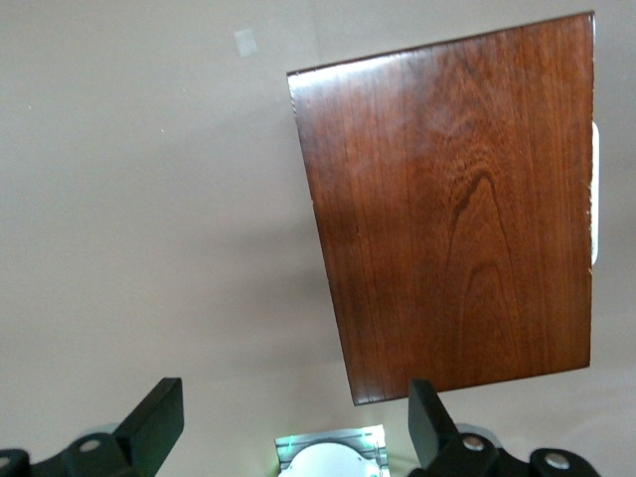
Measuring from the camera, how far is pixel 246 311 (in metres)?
0.61

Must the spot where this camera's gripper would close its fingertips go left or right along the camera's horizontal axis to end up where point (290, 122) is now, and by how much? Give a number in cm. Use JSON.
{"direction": "left", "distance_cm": 3.2}

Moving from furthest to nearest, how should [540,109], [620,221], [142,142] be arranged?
[620,221] > [142,142] > [540,109]

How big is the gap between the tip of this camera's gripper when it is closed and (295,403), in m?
0.54

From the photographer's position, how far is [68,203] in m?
0.56

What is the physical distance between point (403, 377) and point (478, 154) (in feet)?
0.78

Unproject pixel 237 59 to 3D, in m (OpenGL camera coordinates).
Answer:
(-0.112, 0.244, -0.508)

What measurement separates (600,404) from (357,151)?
66.7 cm

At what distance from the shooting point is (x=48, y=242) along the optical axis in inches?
22.83

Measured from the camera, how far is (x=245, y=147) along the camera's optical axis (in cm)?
54.1

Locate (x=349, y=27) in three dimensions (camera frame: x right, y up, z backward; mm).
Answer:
(37, 281, -499)

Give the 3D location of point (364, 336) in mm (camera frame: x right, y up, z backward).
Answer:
(44, -96, -395)

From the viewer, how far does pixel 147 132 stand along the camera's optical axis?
53.5 centimetres

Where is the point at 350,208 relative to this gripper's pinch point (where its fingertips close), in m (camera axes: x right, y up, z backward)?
(0.037, 0.094, -0.192)

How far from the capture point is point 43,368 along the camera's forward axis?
25.25 inches

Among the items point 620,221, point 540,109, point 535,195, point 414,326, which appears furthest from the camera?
point 620,221

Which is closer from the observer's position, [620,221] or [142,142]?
[142,142]

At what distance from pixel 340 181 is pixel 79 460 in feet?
0.94

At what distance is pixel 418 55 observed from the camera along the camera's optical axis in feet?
1.05

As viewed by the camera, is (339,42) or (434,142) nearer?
(434,142)

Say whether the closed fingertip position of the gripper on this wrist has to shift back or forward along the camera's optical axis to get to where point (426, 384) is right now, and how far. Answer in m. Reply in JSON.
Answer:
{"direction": "back", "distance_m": 0.022}

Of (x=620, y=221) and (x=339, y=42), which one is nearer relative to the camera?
(x=339, y=42)

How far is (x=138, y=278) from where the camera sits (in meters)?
0.60

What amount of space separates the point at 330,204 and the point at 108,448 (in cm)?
27.5

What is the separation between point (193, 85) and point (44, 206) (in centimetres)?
28.8

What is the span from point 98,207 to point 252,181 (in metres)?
0.23

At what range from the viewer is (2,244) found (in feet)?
1.90
